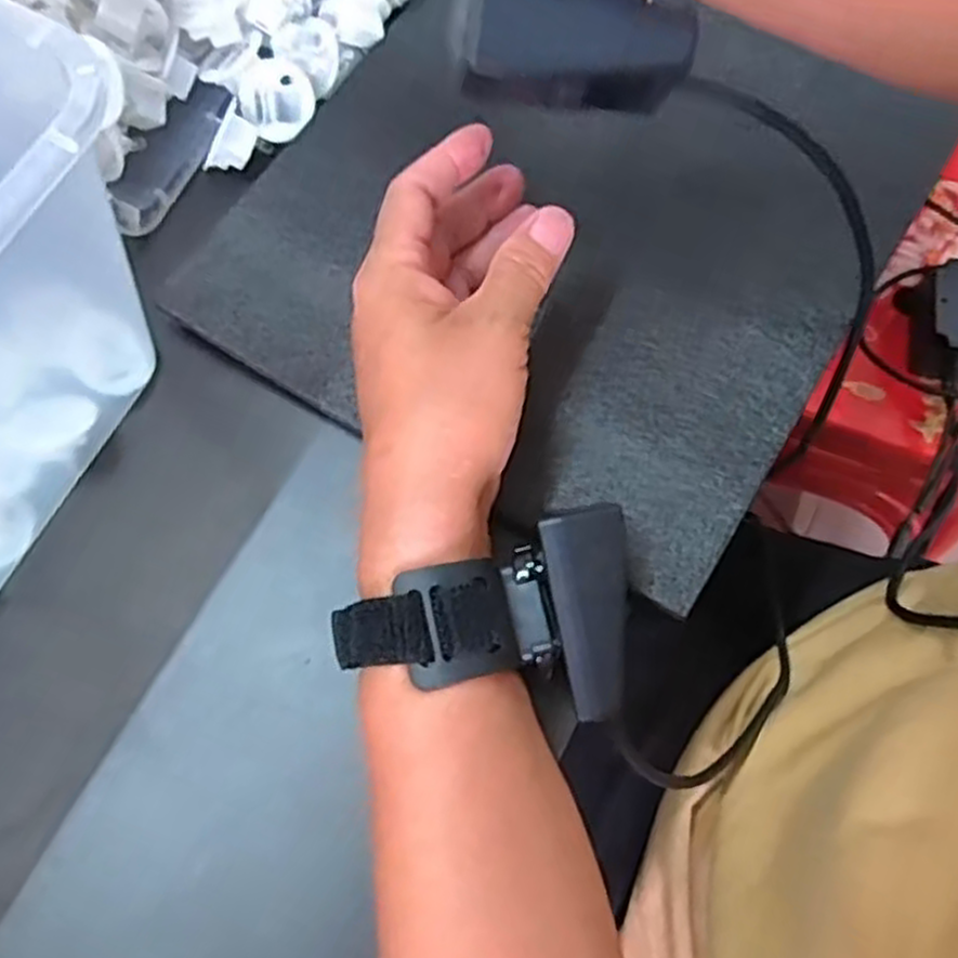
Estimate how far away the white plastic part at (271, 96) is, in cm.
37.4
